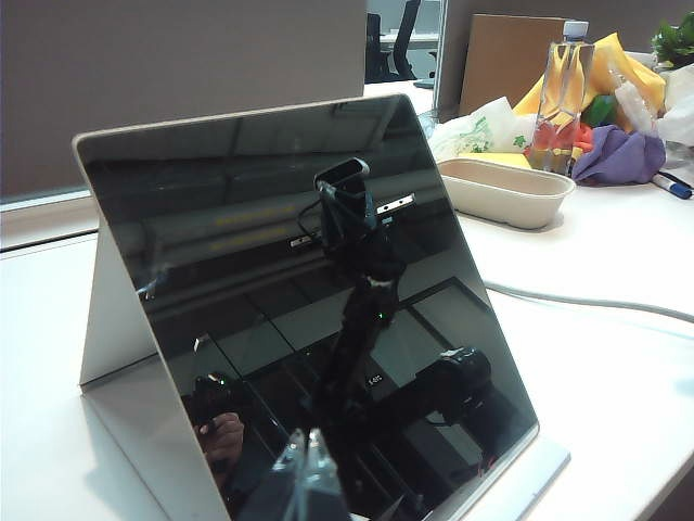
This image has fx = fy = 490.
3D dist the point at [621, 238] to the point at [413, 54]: 3299 millimeters
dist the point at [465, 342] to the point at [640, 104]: 676 millimeters
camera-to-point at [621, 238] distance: 597 millimeters
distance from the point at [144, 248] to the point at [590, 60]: 695 millimeters
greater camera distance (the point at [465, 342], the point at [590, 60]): The point at [590, 60]
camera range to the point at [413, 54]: 3553 millimeters
